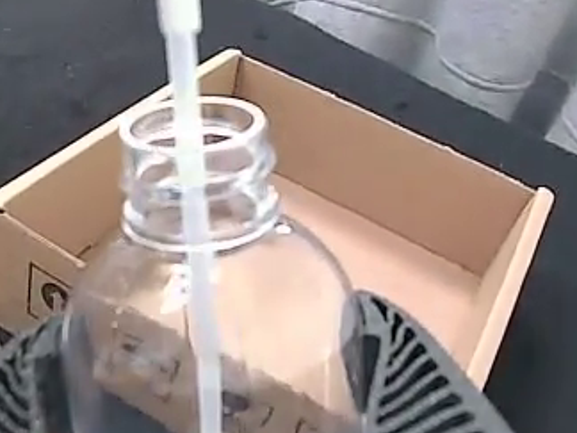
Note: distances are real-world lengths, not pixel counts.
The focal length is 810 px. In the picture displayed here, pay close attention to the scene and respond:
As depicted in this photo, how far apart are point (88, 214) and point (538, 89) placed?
40.8cm

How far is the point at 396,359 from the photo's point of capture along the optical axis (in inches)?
4.35

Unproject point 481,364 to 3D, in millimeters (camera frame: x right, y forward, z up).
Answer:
(54, 233, -42)

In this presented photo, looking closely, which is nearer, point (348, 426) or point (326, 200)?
point (348, 426)

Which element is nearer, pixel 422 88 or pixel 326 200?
pixel 326 200

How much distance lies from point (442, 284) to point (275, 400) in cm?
24.3

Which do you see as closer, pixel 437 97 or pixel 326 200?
pixel 326 200

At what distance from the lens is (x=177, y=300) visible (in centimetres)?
10.9

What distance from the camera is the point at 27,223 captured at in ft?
0.856

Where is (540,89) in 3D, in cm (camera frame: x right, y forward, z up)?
(18.4, 60.1, 9.3)

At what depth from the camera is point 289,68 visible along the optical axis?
18.51 inches

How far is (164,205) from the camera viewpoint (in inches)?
4.29

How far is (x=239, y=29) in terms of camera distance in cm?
49.4

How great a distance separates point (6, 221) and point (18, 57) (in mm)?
200

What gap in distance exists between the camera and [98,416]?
0.117 m

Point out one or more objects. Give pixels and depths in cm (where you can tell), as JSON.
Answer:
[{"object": "clear bottle", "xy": [209, 362]}, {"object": "box", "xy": [410, 216], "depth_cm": 35.9}]

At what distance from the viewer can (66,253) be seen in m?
0.240

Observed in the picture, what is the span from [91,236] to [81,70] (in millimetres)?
146
